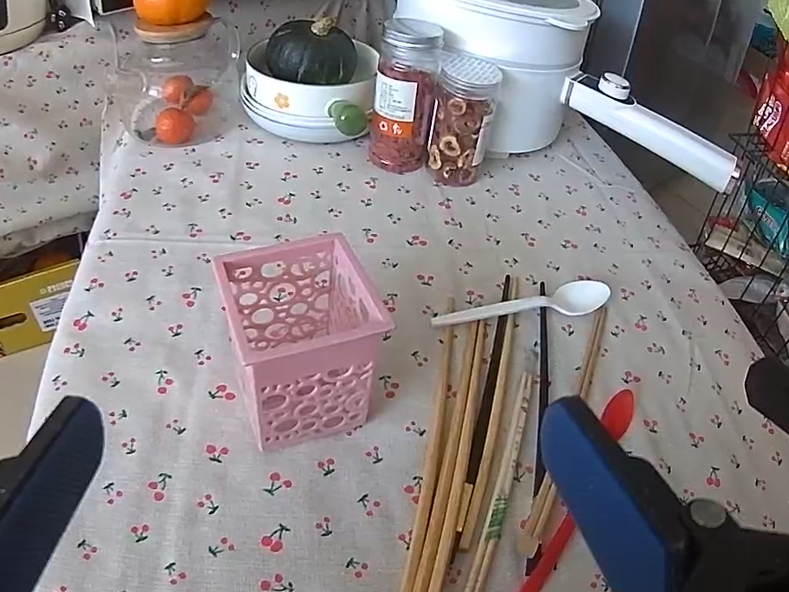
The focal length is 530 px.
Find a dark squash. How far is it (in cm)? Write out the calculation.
Pixel: (316, 53)
Edges: (265, 51), (355, 51)
Size in the image = 355 - 265 = 90 px
Physical size: about 9.6 cm
Distance from the camera = focal length * physical size / size in the image = 530 * 9.6 / 90 = 56.5 cm
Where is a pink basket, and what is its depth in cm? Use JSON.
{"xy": [307, 319], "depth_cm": 33.8}
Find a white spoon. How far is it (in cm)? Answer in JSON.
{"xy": [577, 299], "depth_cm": 40.5}
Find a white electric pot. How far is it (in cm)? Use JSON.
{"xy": [514, 17], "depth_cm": 44.0}
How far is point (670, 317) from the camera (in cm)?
39.4
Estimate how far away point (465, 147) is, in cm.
49.4
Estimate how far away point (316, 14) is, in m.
0.743
